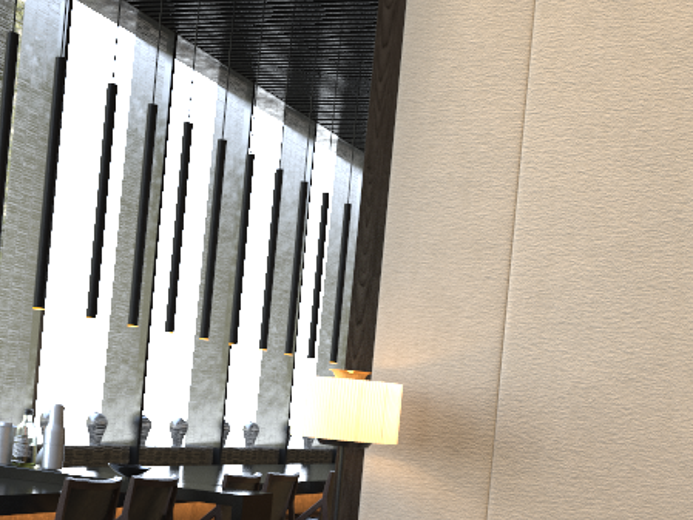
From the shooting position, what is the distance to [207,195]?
11957 mm

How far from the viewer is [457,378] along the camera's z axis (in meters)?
4.93

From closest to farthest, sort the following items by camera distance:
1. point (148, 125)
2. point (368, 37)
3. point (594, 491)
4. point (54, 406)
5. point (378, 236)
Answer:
1. point (594, 491)
2. point (378, 236)
3. point (54, 406)
4. point (148, 125)
5. point (368, 37)

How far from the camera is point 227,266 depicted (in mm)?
11753

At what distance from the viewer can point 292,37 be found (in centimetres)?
1043

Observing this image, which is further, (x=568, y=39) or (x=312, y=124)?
(x=312, y=124)

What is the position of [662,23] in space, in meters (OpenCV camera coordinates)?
(1.07, -0.80, 4.86)

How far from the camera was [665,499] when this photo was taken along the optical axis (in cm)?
463

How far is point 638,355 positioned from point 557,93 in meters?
0.97

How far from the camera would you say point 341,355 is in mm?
14534

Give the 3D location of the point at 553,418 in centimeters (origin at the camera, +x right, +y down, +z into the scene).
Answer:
(72, 56, 480)

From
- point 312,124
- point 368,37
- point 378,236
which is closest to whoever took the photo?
point 378,236

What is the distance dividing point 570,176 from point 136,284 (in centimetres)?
346

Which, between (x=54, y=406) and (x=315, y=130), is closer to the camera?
(x=54, y=406)

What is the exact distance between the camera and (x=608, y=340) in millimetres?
4770

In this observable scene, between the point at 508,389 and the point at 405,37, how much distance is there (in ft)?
4.46

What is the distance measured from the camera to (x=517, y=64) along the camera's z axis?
16.5 ft

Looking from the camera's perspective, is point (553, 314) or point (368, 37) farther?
point (368, 37)

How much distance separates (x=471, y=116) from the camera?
5049mm

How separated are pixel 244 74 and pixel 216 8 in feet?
6.03

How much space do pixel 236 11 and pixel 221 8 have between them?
12 cm

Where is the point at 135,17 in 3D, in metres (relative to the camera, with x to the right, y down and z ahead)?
(-1.54, -1.75, 10.09)

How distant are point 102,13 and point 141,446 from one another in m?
3.23
